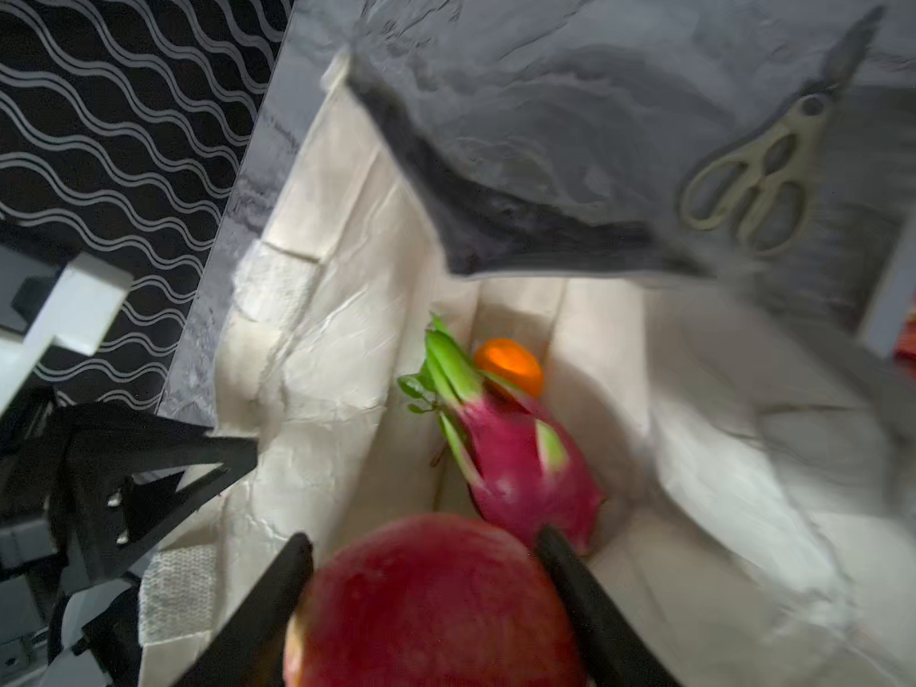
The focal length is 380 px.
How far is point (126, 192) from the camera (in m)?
0.489
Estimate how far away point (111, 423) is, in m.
0.183
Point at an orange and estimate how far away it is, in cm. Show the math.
Position in the image: (505, 359)
Opposite edges: (481, 346), (543, 379)
Apparent size = √((543 − 481)² + (379 − 346)²) = 70 px
Actual size ≈ 5.7 cm
Distance = focal length × actual size / apparent size = 380 × 5.7 / 70 = 30.9 cm
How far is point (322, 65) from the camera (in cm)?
51.0
